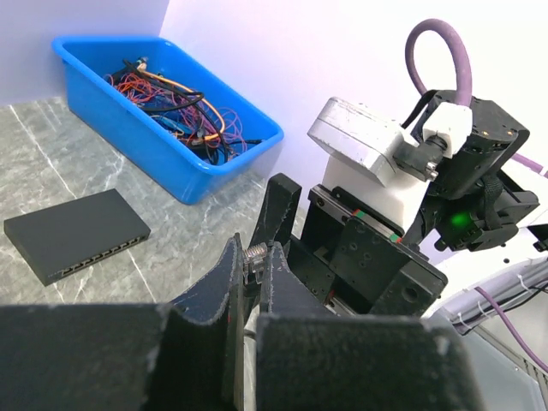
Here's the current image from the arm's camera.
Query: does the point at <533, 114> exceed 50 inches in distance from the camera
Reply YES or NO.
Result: NO.
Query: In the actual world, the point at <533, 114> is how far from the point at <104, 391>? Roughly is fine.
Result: ~30 inches.
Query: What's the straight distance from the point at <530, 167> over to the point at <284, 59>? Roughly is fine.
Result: ~21 inches.
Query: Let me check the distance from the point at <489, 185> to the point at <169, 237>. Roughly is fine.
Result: ~19 inches.
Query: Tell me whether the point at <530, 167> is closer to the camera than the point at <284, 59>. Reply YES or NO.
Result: YES.
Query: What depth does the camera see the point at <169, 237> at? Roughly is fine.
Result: ~22 inches.
